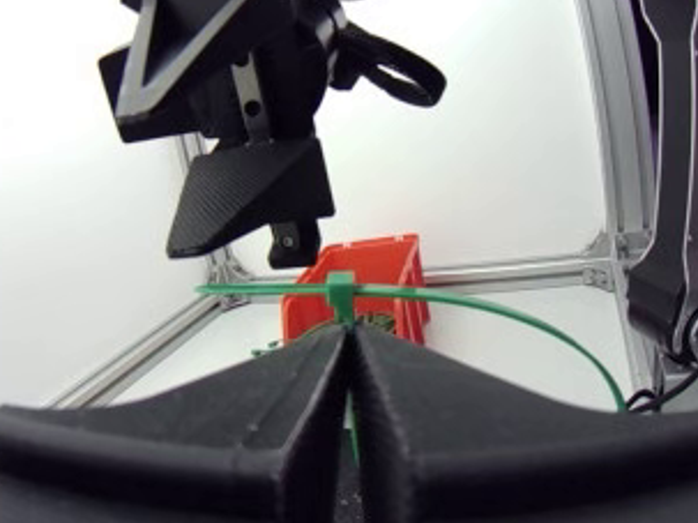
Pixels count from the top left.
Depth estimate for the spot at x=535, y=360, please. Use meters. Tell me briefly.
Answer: The spot at x=535, y=360 is at a depth of 0.587 m.
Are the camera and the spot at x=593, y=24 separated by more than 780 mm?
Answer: No.
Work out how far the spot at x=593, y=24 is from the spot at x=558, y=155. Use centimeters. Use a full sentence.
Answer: In the real scene, the spot at x=593, y=24 and the spot at x=558, y=155 are separated by 20.3 cm, point to point.
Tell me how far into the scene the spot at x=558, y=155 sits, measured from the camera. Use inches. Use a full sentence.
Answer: From where the picture was taken, the spot at x=558, y=155 is about 28.3 in away.
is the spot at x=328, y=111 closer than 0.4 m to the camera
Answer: No.
